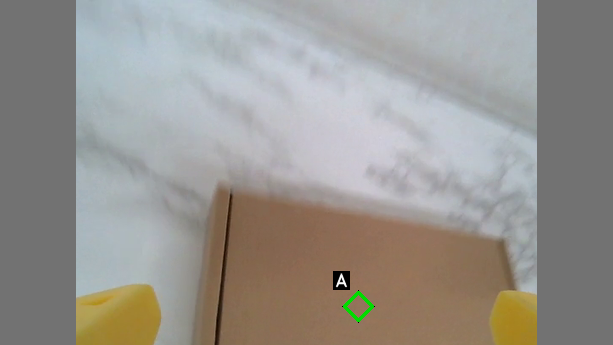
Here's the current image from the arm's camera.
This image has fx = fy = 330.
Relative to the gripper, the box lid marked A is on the right.
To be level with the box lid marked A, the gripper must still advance 4.0in.
